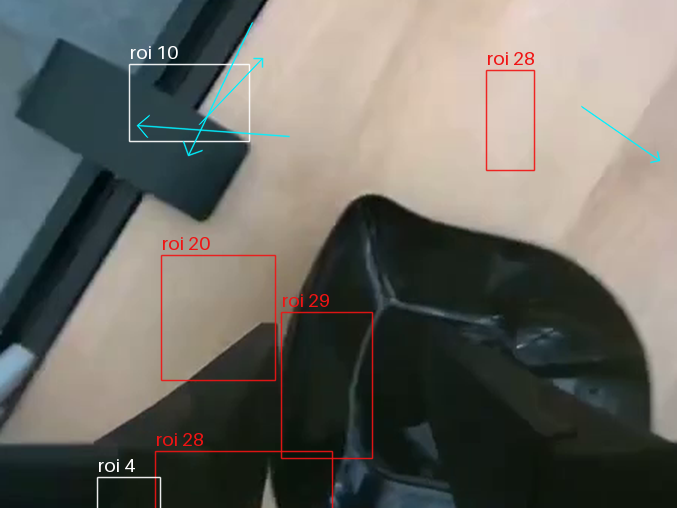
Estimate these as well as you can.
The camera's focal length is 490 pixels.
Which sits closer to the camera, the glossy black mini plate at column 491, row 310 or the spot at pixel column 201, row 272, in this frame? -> glossy black mini plate at column 491, row 310
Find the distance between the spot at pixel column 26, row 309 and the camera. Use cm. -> 13.2
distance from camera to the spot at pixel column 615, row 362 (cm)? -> 11.2
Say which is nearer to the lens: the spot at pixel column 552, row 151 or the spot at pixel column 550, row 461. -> spot at pixel column 550, row 461
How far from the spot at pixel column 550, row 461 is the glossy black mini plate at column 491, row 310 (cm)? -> 4.8
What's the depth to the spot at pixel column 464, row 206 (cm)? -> 13.5
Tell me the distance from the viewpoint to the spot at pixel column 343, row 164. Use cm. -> 13.5
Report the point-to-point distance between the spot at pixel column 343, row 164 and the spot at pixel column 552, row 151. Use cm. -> 5.6
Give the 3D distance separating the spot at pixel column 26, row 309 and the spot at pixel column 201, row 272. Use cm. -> 5.1
